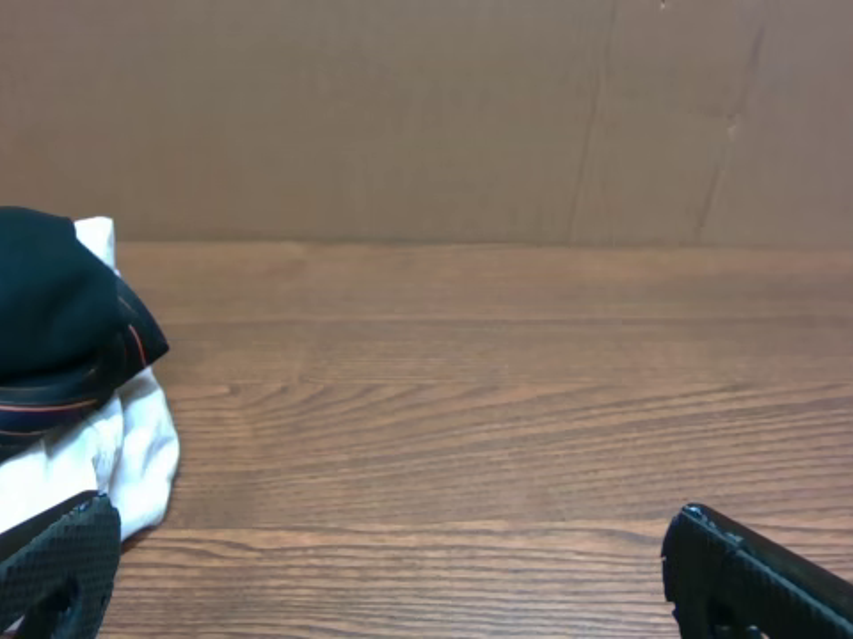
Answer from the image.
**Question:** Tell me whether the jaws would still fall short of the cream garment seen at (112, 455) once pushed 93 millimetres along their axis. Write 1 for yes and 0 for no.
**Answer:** 1

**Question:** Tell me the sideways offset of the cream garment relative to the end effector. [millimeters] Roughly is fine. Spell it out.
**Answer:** one hundred thirty-seven millimetres left

